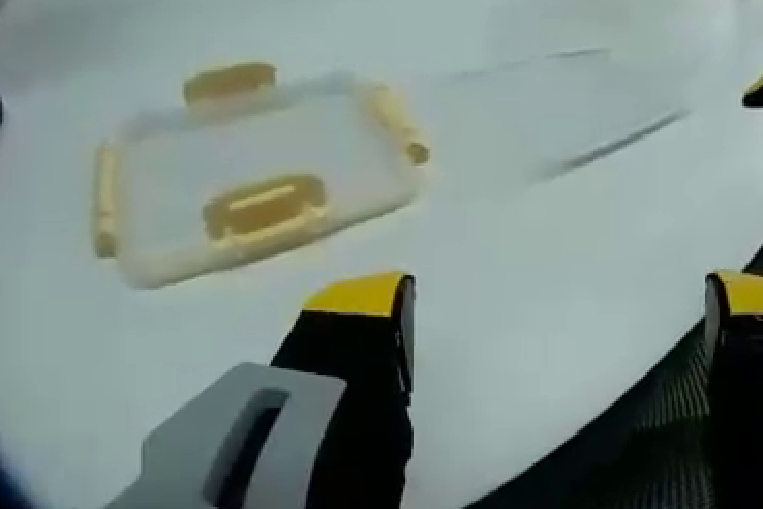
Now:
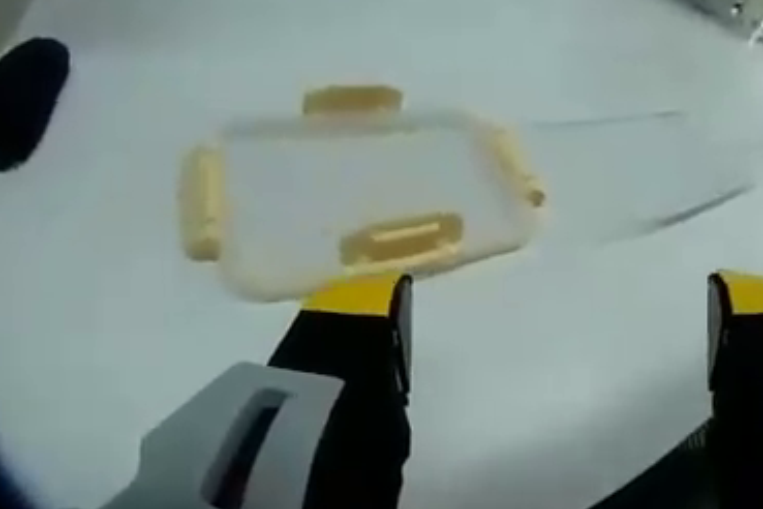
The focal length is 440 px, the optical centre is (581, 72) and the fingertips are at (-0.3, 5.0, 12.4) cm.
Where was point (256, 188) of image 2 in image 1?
[149, 181]
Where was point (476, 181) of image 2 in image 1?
[359, 143]
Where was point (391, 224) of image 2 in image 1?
[244, 191]
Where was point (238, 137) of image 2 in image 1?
[137, 137]
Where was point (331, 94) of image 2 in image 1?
[205, 79]
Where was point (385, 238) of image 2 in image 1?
[239, 207]
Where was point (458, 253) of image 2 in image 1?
[326, 217]
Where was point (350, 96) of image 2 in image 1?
[224, 78]
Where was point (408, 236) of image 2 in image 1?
[261, 202]
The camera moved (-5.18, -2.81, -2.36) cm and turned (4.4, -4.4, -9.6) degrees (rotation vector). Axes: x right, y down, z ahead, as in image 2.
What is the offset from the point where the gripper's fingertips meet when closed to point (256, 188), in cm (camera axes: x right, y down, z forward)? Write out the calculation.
Same point in image 1: (149, 181)
Lens distortion: too large to triangulate
Depth by eye ≈ 17.4 cm
Right of the camera ≈ -16.6 cm
Down from the camera ≈ 5.9 cm
Offset = (right, down, depth) − fingertips = (-16.6, 5.9, 17.4) − (-0.3, 5.0, 12.4) = (-16.3, 0.9, 5.0) cm
Would the fingertips close on that exact spot? no
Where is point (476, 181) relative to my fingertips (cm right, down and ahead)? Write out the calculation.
Same point in image 1: (359, 143)
Lens distortion: too large to triangulate
Depth by eye ≈ 25.4 cm
Right of the camera ≈ -6.3 cm
Down from the camera ≈ 6.5 cm
Offset = (right, down, depth) − fingertips = (-6.3, 6.5, 25.4) − (-0.3, 5.0, 12.4) = (-6.0, 1.5, 13.0) cm
Would the fingertips close on that exact spot? no
